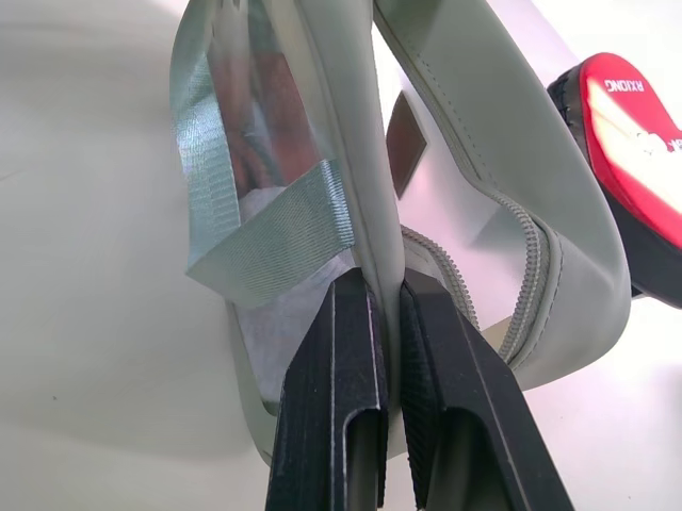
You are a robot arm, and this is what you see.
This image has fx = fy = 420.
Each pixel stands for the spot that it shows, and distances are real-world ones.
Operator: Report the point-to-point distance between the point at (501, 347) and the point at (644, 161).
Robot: The distance of the point at (501, 347) from the point at (644, 161) is about 306 millimetres.
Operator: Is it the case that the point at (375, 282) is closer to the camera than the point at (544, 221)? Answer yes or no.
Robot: Yes.
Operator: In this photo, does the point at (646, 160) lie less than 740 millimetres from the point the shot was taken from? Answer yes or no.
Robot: Yes.
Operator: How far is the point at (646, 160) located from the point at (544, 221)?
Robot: The point at (646, 160) and the point at (544, 221) sit about 280 millimetres from each other.
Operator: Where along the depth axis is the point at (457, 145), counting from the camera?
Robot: The point at (457, 145) is at a depth of 129 millimetres.
